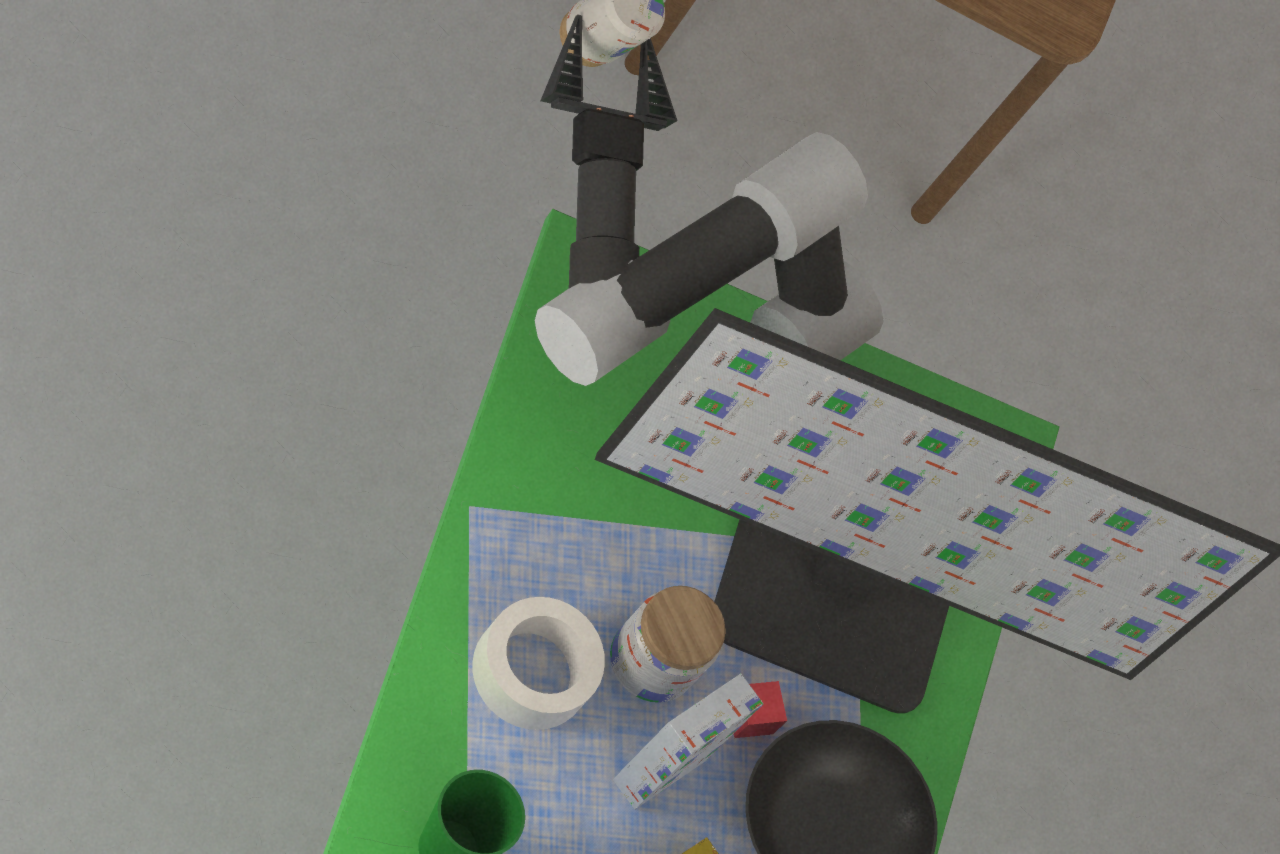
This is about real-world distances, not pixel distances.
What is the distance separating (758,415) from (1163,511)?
370 mm

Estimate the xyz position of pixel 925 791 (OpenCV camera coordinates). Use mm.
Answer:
(266, 340, 4650)

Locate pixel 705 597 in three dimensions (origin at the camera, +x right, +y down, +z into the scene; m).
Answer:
(0.060, 0.157, 4.594)

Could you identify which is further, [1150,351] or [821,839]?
[1150,351]

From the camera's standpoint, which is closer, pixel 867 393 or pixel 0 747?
pixel 867 393

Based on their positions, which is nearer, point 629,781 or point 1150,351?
point 629,781

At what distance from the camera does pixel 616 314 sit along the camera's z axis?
14.791ft

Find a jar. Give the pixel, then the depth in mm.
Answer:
(667, 643), 4565 mm

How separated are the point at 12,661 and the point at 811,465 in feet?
3.803

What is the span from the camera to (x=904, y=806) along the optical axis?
4.663 metres

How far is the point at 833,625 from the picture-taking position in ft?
15.513

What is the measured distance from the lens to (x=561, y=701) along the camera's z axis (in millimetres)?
4569

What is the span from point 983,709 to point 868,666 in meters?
0.936

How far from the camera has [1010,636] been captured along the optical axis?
5.685 metres

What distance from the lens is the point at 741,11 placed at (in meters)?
5.888

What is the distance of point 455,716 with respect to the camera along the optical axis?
4584mm

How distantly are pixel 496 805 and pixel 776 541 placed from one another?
0.432m

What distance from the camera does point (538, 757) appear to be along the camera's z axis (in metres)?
4.593
